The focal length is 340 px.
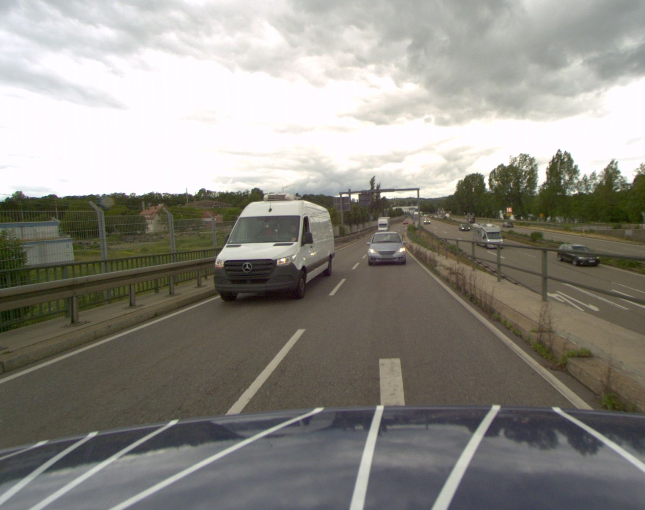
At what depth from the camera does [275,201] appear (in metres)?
10.1

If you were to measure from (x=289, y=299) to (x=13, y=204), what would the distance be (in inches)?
202

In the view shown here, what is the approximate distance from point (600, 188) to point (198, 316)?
85.3 m

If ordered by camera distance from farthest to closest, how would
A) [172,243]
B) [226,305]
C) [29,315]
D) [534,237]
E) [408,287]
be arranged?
1. [534,237]
2. [172,243]
3. [408,287]
4. [226,305]
5. [29,315]

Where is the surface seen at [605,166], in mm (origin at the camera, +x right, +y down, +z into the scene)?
(61255, -19007, 63701)

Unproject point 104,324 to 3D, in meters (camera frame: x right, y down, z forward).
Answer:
(-3.94, 1.26, 7.31)

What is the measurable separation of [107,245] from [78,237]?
745 mm

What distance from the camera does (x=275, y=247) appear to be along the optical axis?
28.8 ft

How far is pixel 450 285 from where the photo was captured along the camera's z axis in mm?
8437

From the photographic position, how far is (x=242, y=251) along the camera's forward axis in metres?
8.60

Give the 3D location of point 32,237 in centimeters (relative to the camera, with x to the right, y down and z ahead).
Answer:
(-498, -35, 705)

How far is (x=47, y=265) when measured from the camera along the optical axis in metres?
7.40

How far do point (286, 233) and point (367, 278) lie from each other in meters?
3.75

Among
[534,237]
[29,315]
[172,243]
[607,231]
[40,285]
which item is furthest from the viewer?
[607,231]

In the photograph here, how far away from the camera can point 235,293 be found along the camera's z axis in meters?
8.05

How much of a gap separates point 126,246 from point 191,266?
4.98ft

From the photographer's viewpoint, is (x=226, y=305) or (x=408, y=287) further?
(x=408, y=287)

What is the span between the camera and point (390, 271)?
13436 mm

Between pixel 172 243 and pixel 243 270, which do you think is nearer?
pixel 243 270

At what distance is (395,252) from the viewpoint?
623 inches

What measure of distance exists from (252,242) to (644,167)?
73.7 metres

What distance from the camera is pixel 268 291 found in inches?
311

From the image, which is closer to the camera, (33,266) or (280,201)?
(33,266)
